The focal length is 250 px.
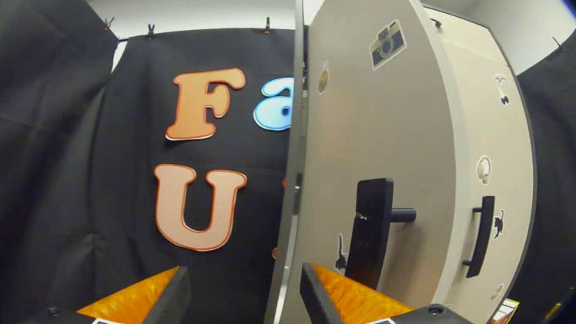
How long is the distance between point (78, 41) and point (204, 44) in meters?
0.520

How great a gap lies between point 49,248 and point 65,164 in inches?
11.97

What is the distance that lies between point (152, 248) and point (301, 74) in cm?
81.1

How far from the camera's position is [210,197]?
749 millimetres

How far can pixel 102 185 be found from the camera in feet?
2.110

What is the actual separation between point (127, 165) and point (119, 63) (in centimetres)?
49.9

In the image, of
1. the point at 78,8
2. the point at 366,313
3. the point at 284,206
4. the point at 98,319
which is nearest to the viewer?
the point at 98,319

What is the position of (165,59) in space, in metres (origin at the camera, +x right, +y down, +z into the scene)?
(-0.489, -0.483, 0.838)

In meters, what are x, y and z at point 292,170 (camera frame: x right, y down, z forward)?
(0.006, 0.014, 0.354)

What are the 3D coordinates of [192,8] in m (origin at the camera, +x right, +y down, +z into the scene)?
(-0.510, -1.012, 1.082)

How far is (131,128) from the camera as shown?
0.750 metres

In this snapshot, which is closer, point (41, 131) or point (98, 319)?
point (98, 319)

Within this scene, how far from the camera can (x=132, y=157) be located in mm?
754

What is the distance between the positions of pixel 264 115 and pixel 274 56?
0.962ft

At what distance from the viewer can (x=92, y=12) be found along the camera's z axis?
0.545m

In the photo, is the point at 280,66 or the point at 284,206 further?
the point at 280,66

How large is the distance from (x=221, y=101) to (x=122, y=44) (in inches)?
25.25

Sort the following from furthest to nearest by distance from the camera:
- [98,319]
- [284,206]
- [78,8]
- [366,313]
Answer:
1. [78,8]
2. [284,206]
3. [366,313]
4. [98,319]

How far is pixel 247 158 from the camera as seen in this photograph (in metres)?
0.783

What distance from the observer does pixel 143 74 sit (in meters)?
0.808

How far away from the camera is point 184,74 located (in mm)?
829

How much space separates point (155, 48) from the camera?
0.850 meters

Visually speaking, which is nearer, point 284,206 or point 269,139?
point 284,206
